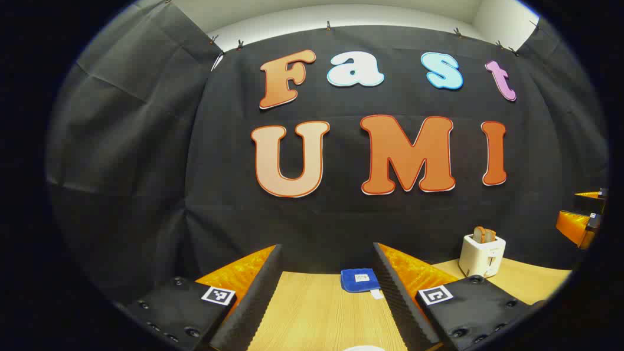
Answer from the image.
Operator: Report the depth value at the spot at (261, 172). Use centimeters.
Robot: The depth is 76.6 cm.
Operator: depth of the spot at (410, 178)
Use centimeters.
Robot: Around 62.5 cm.
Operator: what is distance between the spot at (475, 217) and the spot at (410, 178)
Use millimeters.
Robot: Roughly 380 mm.
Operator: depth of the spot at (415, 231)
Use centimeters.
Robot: Looks like 62.9 cm.
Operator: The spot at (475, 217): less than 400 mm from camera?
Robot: No
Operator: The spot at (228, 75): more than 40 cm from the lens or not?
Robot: Yes
